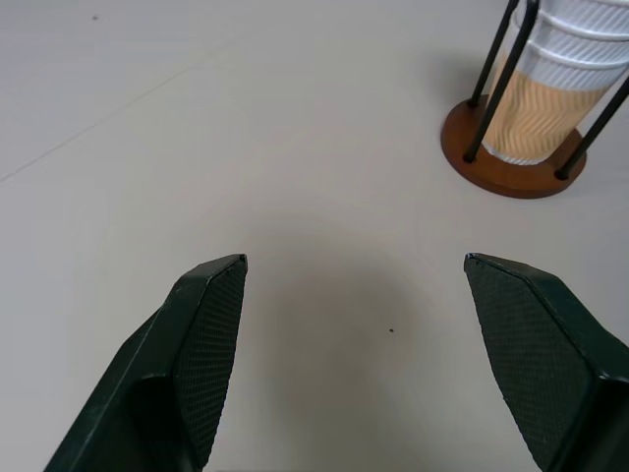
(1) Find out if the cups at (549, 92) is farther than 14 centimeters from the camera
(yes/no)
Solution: Yes.
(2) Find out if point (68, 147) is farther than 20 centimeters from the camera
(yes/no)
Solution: Yes.
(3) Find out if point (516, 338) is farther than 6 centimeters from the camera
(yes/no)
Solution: Yes.
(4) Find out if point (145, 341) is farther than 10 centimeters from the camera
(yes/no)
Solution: No.
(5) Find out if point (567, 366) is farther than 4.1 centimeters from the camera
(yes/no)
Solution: Yes.
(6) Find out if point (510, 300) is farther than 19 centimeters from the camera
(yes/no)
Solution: No.
